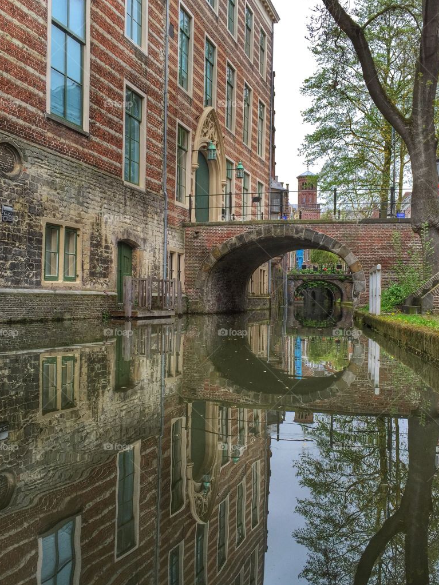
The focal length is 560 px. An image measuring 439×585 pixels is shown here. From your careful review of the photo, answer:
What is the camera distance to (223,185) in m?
23.5

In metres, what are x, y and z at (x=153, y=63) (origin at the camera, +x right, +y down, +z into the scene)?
(-2.07, -7.17, 17.56)

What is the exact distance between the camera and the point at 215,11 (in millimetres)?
22841

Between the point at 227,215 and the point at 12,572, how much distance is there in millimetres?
23199

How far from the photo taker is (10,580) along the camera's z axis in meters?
1.72

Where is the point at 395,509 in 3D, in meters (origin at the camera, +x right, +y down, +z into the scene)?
(0.75, 0.92, 2.36)

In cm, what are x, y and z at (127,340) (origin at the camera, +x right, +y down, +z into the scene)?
(-159, 83, 965)

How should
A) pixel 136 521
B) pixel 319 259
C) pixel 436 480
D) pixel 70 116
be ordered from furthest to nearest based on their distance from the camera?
1. pixel 319 259
2. pixel 70 116
3. pixel 436 480
4. pixel 136 521

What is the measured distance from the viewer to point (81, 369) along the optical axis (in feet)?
19.6

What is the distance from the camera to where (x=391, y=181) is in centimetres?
2827

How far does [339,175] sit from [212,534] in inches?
1122

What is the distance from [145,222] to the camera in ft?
56.0

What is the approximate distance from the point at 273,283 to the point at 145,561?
3273cm

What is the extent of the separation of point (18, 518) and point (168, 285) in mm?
14702

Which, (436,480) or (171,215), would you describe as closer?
(436,480)

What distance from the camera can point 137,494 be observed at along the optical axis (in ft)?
7.94

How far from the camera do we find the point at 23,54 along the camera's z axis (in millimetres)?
11455

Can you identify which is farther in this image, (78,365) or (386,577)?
(78,365)

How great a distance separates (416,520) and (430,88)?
47.8 ft

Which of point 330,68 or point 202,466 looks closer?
point 202,466

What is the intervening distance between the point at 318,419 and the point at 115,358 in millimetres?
3661

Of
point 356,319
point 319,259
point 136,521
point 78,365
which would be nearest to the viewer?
point 136,521

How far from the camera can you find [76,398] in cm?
436
